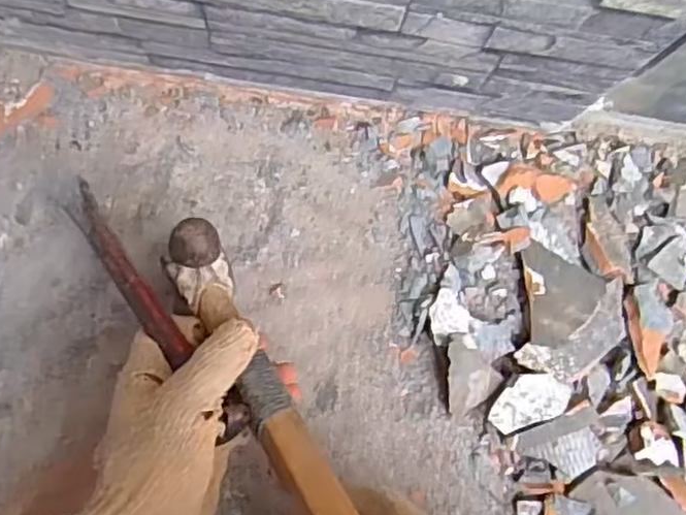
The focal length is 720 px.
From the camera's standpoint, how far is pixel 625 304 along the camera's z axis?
50.2 cm

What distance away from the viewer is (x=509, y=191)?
49.7 centimetres

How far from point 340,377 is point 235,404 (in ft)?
0.41

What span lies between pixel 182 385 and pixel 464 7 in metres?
0.23

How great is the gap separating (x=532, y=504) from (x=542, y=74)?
28.2 centimetres

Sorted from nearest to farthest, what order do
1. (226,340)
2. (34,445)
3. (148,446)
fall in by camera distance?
(148,446), (226,340), (34,445)

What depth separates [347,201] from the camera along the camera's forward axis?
0.50m

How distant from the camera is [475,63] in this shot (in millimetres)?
408

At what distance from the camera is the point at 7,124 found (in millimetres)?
480

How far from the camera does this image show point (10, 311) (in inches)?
18.74

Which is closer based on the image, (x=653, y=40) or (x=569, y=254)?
(x=653, y=40)

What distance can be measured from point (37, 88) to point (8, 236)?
100 millimetres

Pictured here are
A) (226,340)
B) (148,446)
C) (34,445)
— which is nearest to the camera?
(148,446)

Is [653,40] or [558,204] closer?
[653,40]

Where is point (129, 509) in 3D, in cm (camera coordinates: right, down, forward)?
(-9.8, 11.6, 33.2)

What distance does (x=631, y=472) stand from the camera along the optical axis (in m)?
0.49

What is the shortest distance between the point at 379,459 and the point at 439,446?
0.142ft

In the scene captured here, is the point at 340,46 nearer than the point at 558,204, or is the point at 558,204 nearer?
the point at 340,46

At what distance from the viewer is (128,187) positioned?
0.49 metres

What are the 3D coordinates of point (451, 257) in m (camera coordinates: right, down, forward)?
(0.075, 0.000, 0.496)

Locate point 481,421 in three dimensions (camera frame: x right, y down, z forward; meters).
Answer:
(0.096, 0.114, 0.495)

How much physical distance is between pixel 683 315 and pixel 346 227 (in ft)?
0.81

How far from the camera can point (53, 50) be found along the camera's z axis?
466 mm
